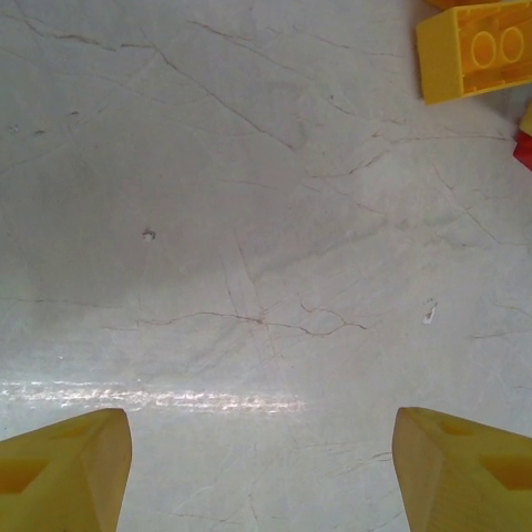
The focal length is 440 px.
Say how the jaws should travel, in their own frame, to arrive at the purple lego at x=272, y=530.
I can't find the purple lego in this picture.

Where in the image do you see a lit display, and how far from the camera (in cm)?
I can't tell, because I don't see any lit display.

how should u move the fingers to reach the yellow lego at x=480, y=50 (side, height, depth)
8.7 cm right, 7.5 cm up, 12.1 cm forward

